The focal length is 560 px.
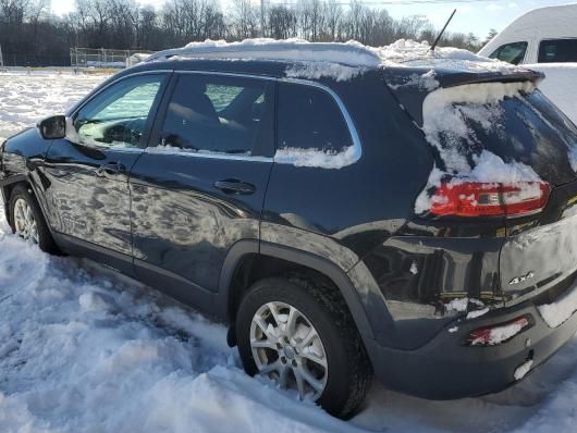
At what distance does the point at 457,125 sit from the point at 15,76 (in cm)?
3575

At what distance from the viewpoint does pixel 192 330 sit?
3798 mm

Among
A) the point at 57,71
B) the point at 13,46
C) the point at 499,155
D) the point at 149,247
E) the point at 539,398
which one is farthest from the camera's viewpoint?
the point at 13,46

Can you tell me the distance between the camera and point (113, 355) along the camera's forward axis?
323 centimetres

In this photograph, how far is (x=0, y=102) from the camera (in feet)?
54.4

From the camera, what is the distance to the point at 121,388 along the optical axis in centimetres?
304

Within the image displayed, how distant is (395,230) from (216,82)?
1.61 metres

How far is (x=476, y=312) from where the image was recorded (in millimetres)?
2308

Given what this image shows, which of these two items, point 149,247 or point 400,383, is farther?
point 149,247

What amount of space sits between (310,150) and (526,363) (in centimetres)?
140

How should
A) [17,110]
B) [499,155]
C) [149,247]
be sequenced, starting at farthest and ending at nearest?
[17,110] > [149,247] > [499,155]

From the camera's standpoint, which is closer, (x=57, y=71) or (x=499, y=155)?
(x=499, y=155)

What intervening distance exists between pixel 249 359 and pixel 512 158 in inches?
67.5

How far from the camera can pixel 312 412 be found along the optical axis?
2726 mm

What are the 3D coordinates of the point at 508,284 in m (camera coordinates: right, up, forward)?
(0.93, -0.29, 2.34)

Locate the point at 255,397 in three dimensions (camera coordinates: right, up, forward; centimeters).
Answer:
(-17, -91, 280)

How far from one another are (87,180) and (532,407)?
3242mm

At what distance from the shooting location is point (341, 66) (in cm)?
281

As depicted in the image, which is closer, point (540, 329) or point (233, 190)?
point (540, 329)

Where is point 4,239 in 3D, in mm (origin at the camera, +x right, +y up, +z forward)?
(-2652, -220, 5290)

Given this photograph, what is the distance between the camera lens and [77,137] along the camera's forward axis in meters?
4.34

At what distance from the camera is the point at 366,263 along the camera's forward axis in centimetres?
250

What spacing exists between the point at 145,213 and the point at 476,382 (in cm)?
225
